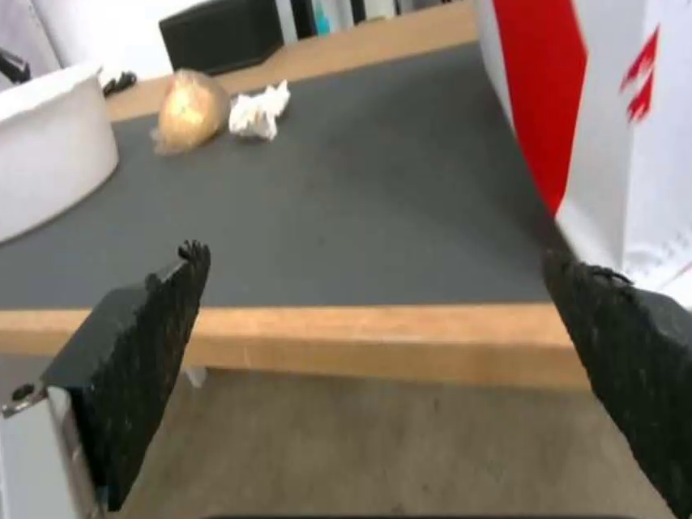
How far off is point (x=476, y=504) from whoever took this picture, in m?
0.886 metres
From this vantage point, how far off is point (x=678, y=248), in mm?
164 millimetres
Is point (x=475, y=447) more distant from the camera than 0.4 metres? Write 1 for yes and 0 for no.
1
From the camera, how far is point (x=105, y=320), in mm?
84 millimetres
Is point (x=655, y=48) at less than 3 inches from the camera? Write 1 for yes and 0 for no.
0
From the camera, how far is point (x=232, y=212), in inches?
13.5 inches
